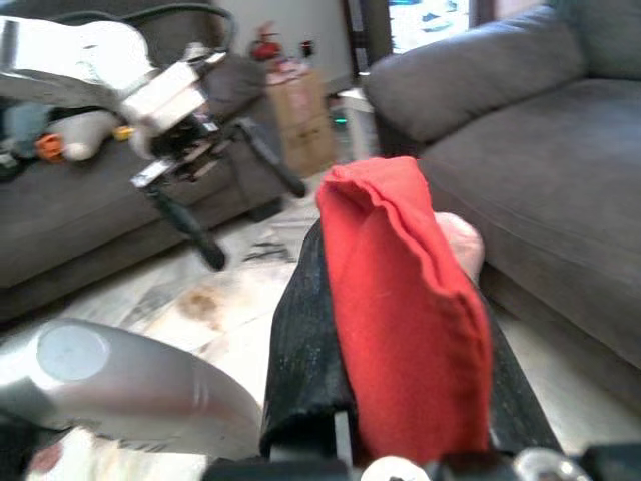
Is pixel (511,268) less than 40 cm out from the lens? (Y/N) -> N.
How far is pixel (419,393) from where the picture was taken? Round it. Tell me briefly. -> Pixel (419,393) sits about 7 cm away.
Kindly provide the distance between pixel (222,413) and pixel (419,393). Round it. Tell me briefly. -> 37 cm
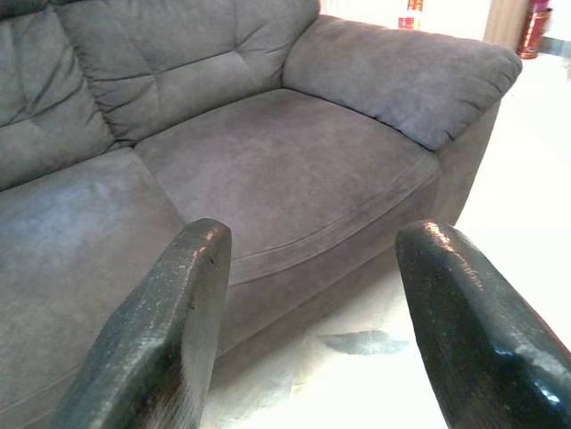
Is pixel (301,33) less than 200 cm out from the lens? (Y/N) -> Y.
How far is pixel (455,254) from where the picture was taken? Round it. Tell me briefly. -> Pixel (455,254) sits about 8 cm away.
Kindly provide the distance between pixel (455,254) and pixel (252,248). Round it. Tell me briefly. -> 50 cm
